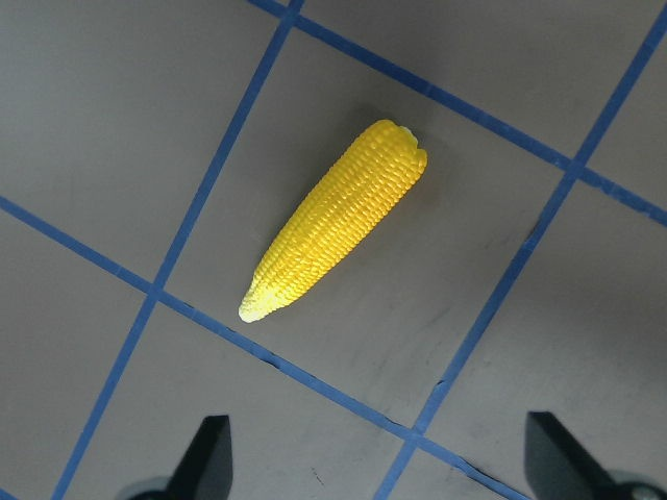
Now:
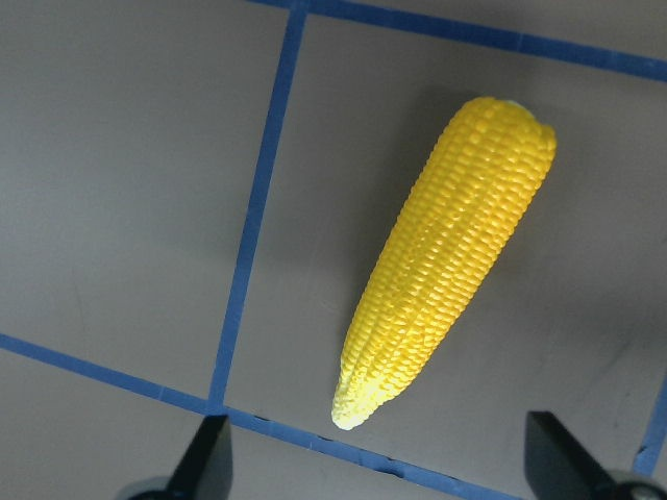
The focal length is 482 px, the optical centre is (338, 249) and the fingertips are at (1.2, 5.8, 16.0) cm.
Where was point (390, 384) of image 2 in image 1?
[282, 294]
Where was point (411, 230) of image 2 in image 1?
[320, 194]
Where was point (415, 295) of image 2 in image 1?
[311, 237]
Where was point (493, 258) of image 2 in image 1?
[369, 227]
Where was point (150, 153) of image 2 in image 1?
[154, 93]
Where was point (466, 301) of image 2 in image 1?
[345, 251]
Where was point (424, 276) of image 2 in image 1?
[320, 226]
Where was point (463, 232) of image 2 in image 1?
[351, 204]
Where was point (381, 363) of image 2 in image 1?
[279, 277]
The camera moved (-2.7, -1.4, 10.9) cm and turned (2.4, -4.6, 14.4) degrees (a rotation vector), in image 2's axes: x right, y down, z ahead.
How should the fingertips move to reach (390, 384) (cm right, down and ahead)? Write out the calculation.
Match in image 1: (282, 294)
Lens distortion: small
Without the rotation = (282, 294) rotated by (-2.4, 4.6, -14.4) degrees = (336, 322)
Disparity in y = 322 - 384 = -62 px
Pixels from centre = 322 - 249 = 73 px
Depth = (focal length × move down - pixels from centre × move ahead) / disparity = (482 × (-1.4) - 73 × 10.9) / (-62) = (-674.8 - 795.7) / (-62) = -1470.5 / (-62) = 23.7 cm
Right of the camera = (x - centre x) × depth / focal length = (390 - 338) × 23.7 / 482 = 2.6 cm
Down from the camera = (y - centre y) × depth / focal length = (384 - 249) × 23.7 / 482 = 6.6 cm
From the fingertips = (right, down, depth) - fingertips = (2.6, 6.6, 23.7) - (1.2, 5.8, 16.0) = (1.4, 0.8, 7.7) cm
Between the fingers? no
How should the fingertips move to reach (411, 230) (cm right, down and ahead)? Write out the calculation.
Match in image 1: (320, 194)
Lens distortion: small
Without the rotation = (320, 194) rotated by (-2.4, 4.6, -14.4) degrees = (348, 216)
Disparity in x = 348 - 411 = -63 px
Pixels from centre = 348 - 338 = 10 px
Depth = (focal length × move right - pixels from centre × move ahead) / disparity = (482 × (-2.7) - 10 × 10.9) / (-63) = (-1301.4 - 109) / (-63) = -1410.4 / (-63) = 22.4 cm
Right of the camera = (x - centre x) × depth / focal length = (411 - 338) × 22.4 / 482 = 3.4 cm
Down from the camera = (y - centre y) × depth / focal length = (230 - 249) × 22.4 / 482 = -0.9 cm
From the fingertips = (right, down, depth) - fingertips = (3.4, -0.9, 22.4) - (1.2, 5.8, 16.0) = (2.2, -6.7, 6.4) cm
Between the fingers? no
